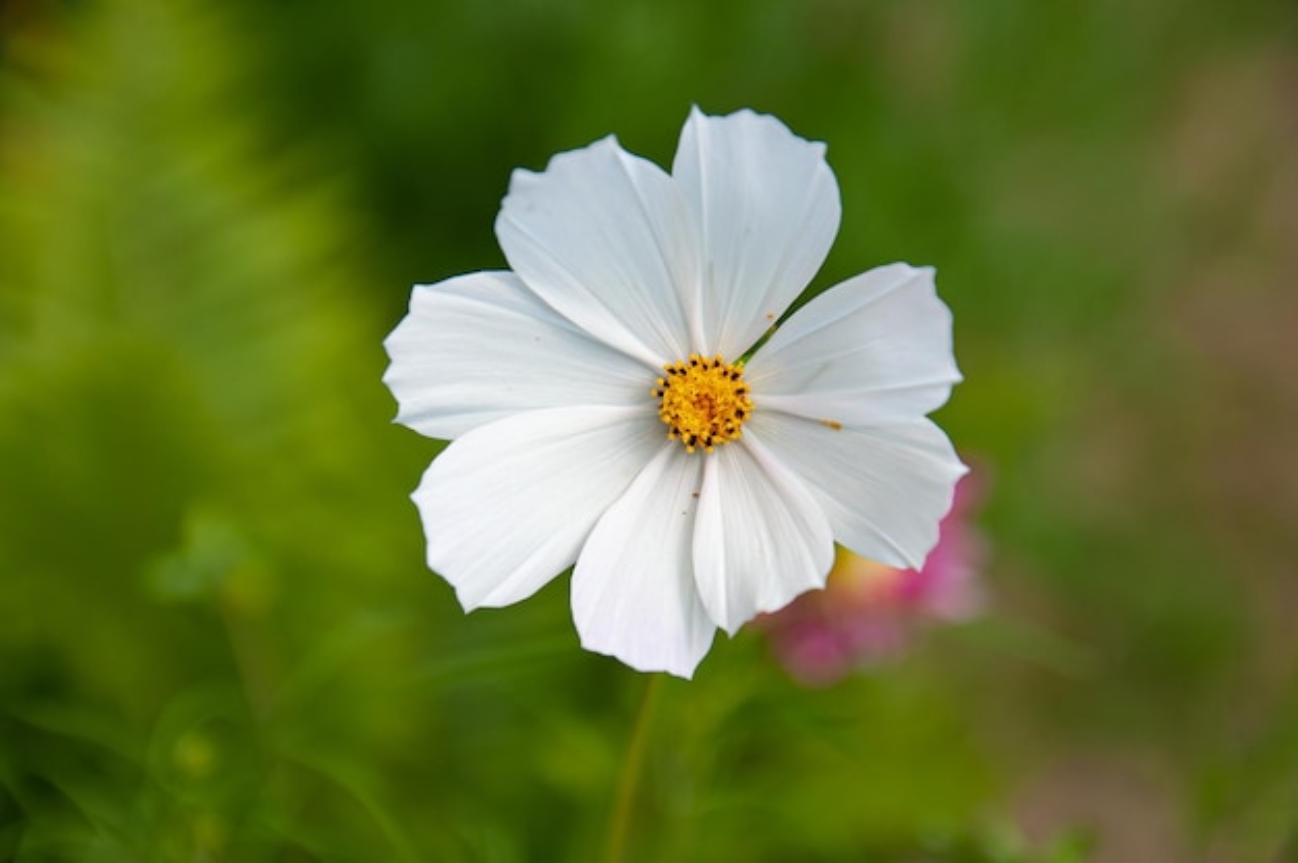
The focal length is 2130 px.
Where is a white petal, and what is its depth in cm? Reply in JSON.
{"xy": [496, 357], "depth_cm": 26.6}
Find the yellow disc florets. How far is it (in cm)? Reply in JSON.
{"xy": [703, 401], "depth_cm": 26.9}
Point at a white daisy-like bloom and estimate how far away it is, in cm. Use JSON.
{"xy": [674, 397], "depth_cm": 27.2}
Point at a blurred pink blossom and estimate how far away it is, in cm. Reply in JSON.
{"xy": [880, 602], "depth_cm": 37.6}
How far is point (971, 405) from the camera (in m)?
0.467
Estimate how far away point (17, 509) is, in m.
0.422
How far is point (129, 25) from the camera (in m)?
0.505
